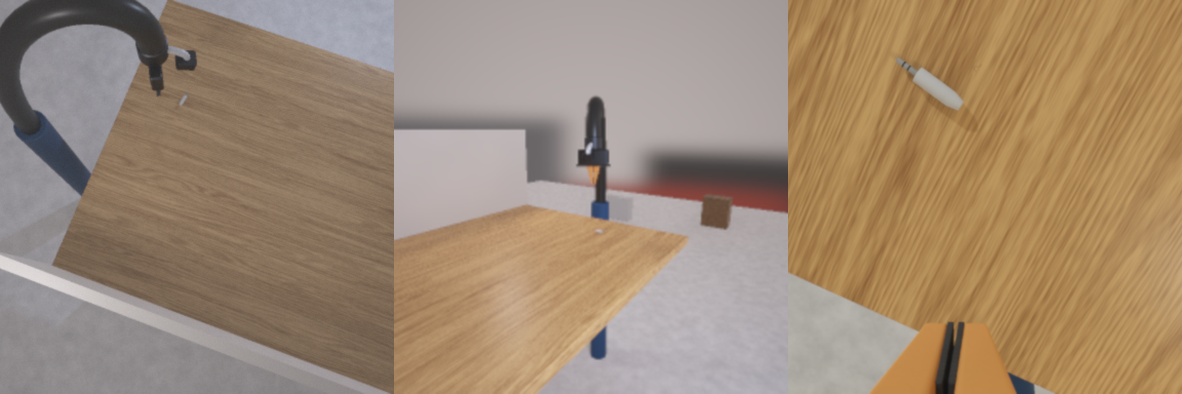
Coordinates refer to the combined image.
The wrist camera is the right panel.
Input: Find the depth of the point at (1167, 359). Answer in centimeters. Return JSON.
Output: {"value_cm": 29.8}
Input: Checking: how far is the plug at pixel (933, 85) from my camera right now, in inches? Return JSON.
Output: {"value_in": 9.9}
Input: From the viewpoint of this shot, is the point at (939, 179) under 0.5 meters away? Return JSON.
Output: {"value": true}
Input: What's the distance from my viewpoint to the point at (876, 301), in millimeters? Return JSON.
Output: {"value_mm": 298}
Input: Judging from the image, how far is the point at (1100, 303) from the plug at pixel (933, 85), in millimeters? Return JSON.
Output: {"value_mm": 174}
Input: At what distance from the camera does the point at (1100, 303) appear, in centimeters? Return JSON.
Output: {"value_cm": 29.0}
